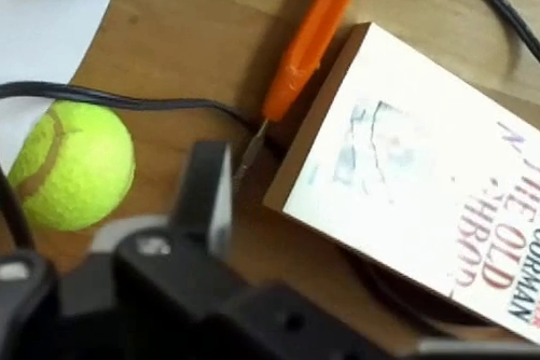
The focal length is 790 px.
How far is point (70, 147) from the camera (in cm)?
34.2
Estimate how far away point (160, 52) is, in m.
0.393
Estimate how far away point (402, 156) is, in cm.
40.1
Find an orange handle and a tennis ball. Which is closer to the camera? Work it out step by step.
Orange handle: at (318, 28), depth ≈ 39.2 cm
Tennis ball: at (73, 163), depth ≈ 34.2 cm
Depths: 34.2 < 39.2
Closer to the camera: tennis ball
